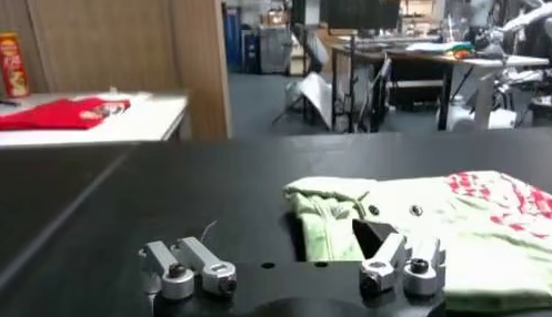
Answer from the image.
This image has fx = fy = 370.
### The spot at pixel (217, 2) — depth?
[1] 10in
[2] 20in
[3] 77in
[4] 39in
4

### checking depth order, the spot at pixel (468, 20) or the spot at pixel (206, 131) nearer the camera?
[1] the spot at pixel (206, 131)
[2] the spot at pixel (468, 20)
1

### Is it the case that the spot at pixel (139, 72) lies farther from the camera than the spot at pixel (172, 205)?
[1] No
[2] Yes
2

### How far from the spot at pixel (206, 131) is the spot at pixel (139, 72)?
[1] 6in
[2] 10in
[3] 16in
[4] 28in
3

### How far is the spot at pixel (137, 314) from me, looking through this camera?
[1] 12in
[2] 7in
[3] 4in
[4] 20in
1

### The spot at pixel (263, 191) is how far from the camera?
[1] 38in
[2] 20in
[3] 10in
2

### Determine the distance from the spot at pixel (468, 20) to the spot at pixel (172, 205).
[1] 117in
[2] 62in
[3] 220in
1

